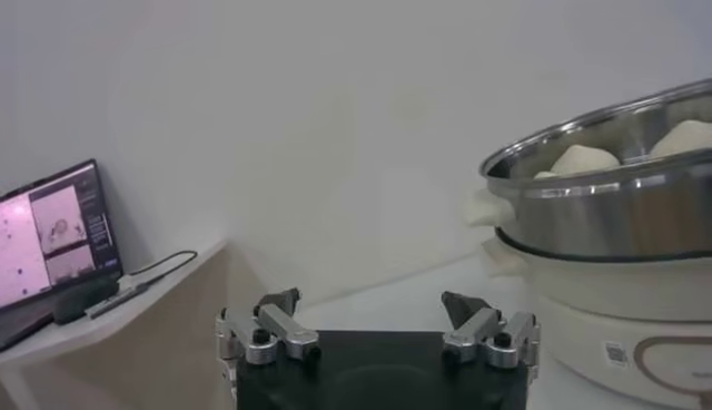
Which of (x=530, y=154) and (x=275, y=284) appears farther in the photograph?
(x=275, y=284)

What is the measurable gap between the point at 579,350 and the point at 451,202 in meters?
0.386

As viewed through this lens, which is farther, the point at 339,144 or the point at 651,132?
the point at 339,144

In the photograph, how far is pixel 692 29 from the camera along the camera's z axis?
583 mm

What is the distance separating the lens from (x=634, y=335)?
1.002 feet

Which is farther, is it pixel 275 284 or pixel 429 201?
pixel 275 284

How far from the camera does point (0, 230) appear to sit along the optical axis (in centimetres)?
80.5

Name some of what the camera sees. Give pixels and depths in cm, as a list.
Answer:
- steamer [606,223]: 28.0 cm
- lit laptop [50,240]: 78.0 cm

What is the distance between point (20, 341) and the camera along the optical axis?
0.525 metres

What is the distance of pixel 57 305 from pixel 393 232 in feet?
1.865

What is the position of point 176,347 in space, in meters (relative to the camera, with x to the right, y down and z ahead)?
(-0.424, 0.327, 0.849)

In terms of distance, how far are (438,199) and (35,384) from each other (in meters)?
1.105

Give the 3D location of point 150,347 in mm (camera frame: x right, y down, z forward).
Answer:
(-489, 331, 857)

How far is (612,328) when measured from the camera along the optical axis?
1.038 feet

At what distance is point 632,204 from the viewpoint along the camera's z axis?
26.5 centimetres

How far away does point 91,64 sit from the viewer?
745mm

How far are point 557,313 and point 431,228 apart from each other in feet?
1.212

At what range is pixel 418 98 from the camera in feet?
2.225
